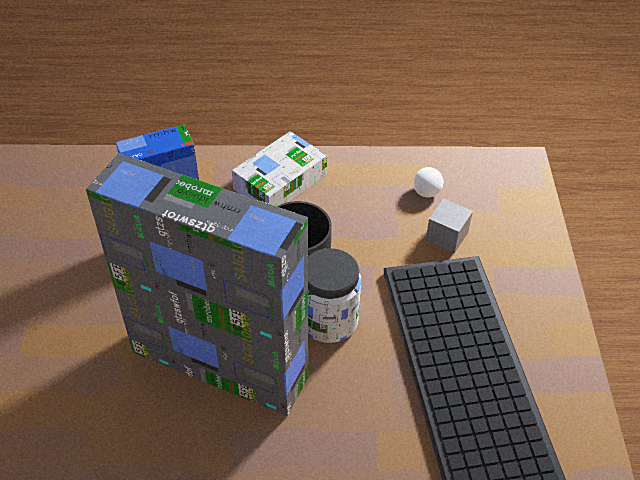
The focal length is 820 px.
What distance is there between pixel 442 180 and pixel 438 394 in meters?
0.340

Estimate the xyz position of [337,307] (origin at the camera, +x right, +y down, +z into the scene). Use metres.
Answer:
(0.020, 0.079, 0.961)

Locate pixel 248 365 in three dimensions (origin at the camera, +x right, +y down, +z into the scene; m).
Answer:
(-0.079, 0.138, 0.905)

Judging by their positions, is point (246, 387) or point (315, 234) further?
point (315, 234)

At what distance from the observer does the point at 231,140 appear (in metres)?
2.162

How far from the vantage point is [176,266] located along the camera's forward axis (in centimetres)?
82.4

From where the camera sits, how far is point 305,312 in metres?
0.878

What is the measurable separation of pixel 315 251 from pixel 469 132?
130.8 centimetres

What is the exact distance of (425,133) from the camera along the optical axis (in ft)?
7.175

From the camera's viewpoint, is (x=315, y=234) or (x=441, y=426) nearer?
(x=441, y=426)

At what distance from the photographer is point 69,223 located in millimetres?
1148

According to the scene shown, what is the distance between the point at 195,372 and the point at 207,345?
0.246 feet

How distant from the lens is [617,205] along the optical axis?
201.8 cm

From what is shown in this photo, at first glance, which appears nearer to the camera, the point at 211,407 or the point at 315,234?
the point at 211,407

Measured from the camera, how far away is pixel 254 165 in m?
1.171

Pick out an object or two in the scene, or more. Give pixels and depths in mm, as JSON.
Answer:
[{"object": "ball", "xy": [428, 182], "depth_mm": 1157}, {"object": "jar", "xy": [332, 295], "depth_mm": 947}]

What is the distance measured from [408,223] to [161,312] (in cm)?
40.2

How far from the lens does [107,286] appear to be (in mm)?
1076
